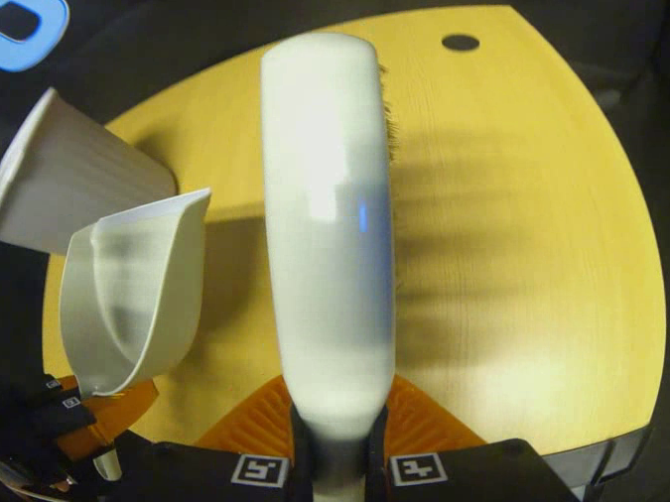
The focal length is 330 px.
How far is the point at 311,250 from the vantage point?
0.265ft

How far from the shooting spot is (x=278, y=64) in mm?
79

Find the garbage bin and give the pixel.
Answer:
(65,175)

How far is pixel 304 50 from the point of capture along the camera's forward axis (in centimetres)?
7.6

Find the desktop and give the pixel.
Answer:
(536, 260)

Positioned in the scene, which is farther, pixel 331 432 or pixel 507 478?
pixel 331 432

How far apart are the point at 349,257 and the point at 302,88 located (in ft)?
0.171

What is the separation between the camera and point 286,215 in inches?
3.23

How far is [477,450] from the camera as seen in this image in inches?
2.60

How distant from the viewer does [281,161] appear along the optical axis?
0.265 feet

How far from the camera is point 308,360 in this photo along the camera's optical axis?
0.278ft

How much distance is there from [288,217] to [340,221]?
1.3 centimetres

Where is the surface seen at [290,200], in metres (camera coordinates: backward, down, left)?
(-0.081, -0.015, 0.011)

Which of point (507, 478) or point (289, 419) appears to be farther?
point (289, 419)

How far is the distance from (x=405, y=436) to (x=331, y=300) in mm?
55

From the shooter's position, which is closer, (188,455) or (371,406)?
(188,455)

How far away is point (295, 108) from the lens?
0.255 ft

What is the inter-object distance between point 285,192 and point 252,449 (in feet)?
0.273

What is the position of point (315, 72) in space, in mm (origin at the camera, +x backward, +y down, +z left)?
(-76, -55, 5)

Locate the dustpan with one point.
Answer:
[133, 290]
